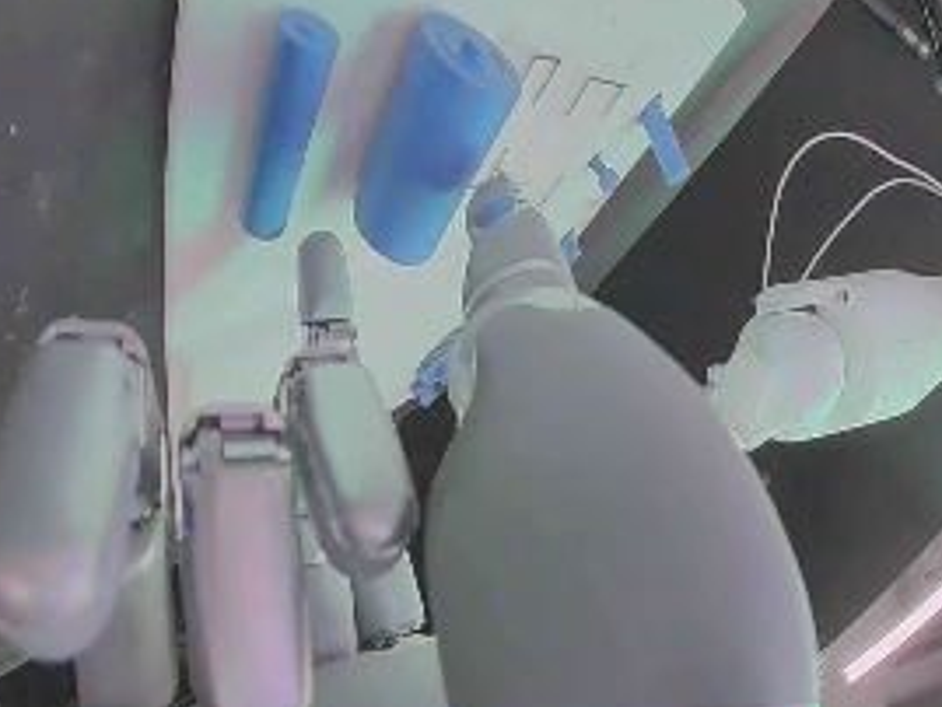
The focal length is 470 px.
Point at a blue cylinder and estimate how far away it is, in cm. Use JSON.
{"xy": [449, 96], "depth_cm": 11.5}
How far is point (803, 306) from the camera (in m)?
0.334
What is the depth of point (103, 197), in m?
0.099
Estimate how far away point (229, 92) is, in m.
0.100
